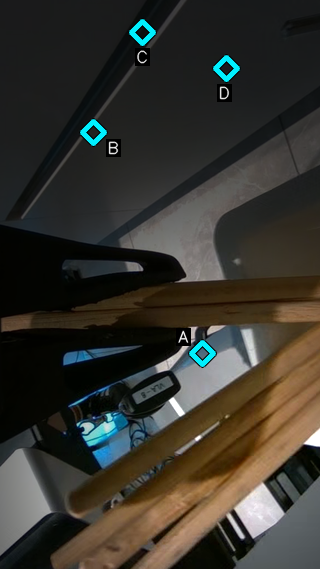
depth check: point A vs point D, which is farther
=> point A
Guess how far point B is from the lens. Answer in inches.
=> 19.7
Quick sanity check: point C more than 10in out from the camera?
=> Yes.
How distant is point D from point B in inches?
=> 7.8
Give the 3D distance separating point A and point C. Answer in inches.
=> 19.9
